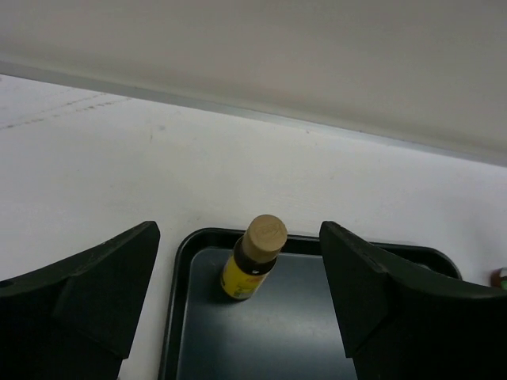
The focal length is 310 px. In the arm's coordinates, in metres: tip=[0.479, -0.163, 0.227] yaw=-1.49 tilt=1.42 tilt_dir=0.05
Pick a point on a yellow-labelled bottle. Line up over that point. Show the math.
Yellow-labelled bottle: pixel (252, 260)
Where the gripper would land: (204, 309)
Gap right in the image ≈ 0.025 m
Gap up in the image ≈ 0.013 m
Image right, in the arm's axes = (cos(yaw), sin(yaw)) = (cos(-1.49), sin(-1.49)) = (0.081, -0.997)
Image up, in the arm's axes = (-sin(yaw), cos(yaw)) = (0.997, 0.081)
Move = gap right × image right + gap up × image up = 0.025 × (0.081, -0.997) + 0.013 × (0.997, 0.081) = (0.015, -0.024) m
Target = tip + move = (0.479, -0.163) + (0.015, -0.024) = (0.494, -0.187) m
Length of the move = √(0.015² + (-0.024)²) = 0.028 m
Lined up already (within 0.02 m)? 0.028 ≥ 0.02, so no
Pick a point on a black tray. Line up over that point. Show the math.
Black tray: pixel (279, 334)
Where the gripper would land: (204, 309)
Gap right in the image ≈ 0.081 m
Gap up in the image ≈ -0.024 m
Image right, in the arm's axes = (cos(yaw), sin(yaw)) = (cos(-1.49), sin(-1.49)) = (0.081, -0.997)
Image up, in the arm's axes = (-sin(yaw), cos(yaw)) = (0.997, 0.081)
Move = gap right × image right + gap up × image up = 0.081 × (0.081, -0.997) + (-0.024) × (0.997, 0.081) = (-0.017, -0.083) m
Target = tip + move = (0.479, -0.163) + (-0.017, -0.083) = (0.462, -0.246) m
Length of the move = √((-0.017)² + (-0.083)²) = 0.085 m
Lined up already (within 0.02 m)? 0.085 ≥ 0.02, so no
